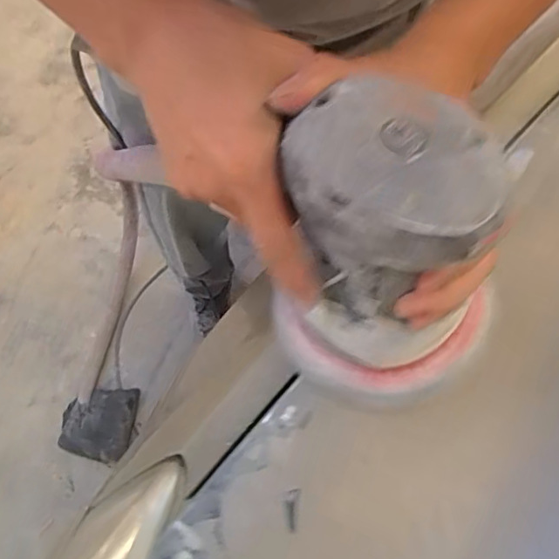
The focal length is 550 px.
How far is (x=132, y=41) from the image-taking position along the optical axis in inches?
10.62

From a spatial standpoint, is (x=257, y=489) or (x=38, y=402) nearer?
(x=257, y=489)

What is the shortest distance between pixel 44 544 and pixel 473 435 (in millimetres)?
1097

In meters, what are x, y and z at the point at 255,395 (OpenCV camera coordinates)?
(-0.020, 0.098, 0.458)

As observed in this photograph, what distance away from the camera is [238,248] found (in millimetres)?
1274

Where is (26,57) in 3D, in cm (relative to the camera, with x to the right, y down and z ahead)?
(-67.1, -58.9, 143.4)

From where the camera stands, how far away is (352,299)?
1.009ft

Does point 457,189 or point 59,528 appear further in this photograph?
point 59,528

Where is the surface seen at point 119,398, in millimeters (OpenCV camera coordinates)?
(-358, 267, 1182)

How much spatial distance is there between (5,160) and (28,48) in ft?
1.04

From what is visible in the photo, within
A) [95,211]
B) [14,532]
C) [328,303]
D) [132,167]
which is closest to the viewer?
[328,303]

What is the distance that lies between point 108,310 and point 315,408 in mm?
987

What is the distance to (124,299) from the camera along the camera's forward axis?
126.8 centimetres

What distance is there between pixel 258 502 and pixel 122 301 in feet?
3.26

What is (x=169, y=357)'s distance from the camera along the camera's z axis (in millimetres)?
1264

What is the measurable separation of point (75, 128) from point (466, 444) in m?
1.32

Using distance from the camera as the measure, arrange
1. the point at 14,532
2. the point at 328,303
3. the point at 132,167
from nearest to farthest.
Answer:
the point at 328,303 → the point at 132,167 → the point at 14,532

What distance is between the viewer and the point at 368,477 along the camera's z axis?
34.8cm

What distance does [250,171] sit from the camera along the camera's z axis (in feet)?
0.87

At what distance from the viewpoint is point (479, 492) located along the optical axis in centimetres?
33.8

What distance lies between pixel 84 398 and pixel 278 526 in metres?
0.96

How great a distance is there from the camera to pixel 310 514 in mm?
341

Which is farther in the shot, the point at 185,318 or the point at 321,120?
the point at 185,318
